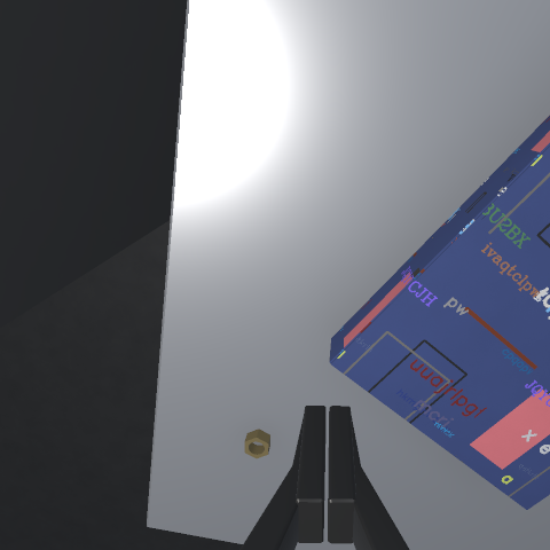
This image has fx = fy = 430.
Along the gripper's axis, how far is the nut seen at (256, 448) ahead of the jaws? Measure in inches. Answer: 5 inches
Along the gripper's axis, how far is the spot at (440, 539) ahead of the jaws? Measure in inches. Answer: 5 inches
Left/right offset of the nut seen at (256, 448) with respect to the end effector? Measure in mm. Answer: Left 51 millimetres
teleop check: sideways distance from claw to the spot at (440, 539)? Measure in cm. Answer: Right 8 centimetres
